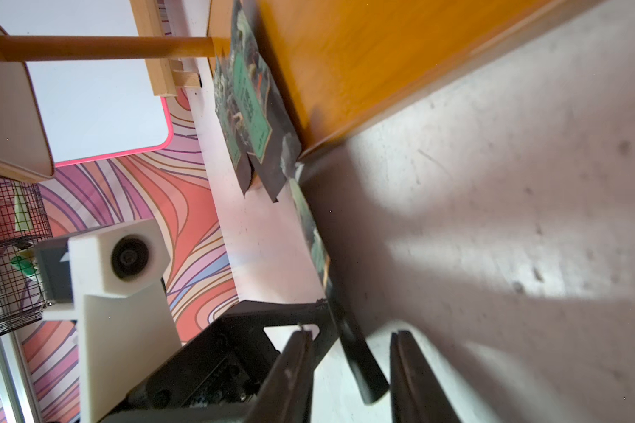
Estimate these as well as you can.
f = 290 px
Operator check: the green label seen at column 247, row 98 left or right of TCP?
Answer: Left.
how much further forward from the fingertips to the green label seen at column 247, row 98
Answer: Roughly 10.3 cm.
